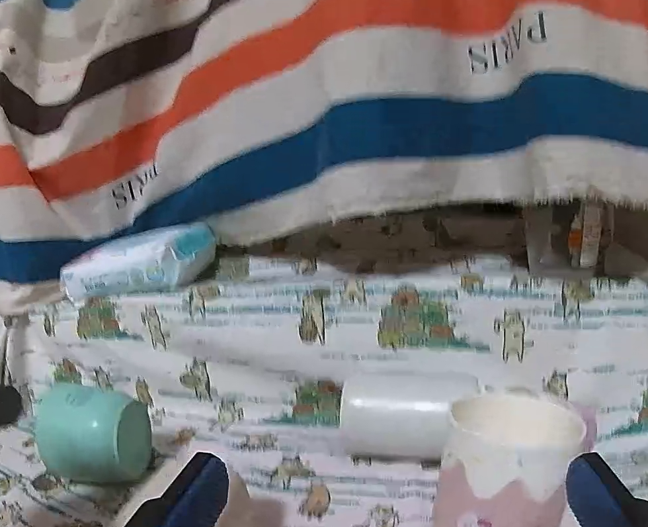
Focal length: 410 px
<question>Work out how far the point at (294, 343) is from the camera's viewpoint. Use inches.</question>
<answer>15.9 in</answer>
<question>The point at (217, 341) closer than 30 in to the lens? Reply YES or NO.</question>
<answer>YES</answer>
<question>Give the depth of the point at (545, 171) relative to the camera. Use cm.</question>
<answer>30.0 cm</answer>
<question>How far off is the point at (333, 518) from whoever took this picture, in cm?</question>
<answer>24.9 cm</answer>
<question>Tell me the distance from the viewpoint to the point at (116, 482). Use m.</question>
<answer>0.297 m</answer>
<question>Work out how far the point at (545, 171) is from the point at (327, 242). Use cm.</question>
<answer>31.9 cm</answer>
